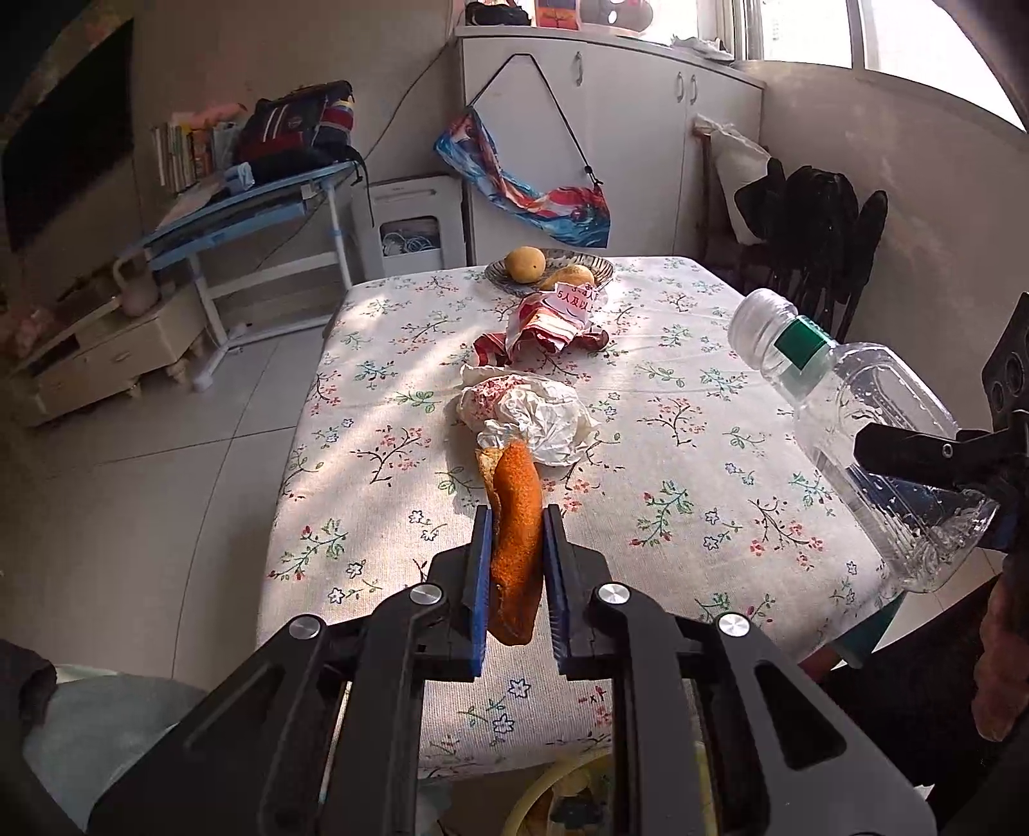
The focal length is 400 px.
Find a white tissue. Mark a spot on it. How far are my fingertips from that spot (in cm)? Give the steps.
Where the fingertips would meet: at (511, 521), depth ≈ 13.1 cm
White tissue: at (501, 404), depth ≈ 23.5 cm
Forward = object depth - fingertip depth = 23.5 - 13.1 = 10.4 cm
Right of the fingertips ≈ -0.6 cm
Down from the fingertips ≈ -4.2 cm
Straight-line distance = √(forward² + right² + down²) = √(10.4² + (-0.6)² + (-4.2)²) = 11.2 cm
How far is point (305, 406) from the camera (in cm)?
29.2
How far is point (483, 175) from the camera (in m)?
1.05
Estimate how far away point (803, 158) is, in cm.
91.2
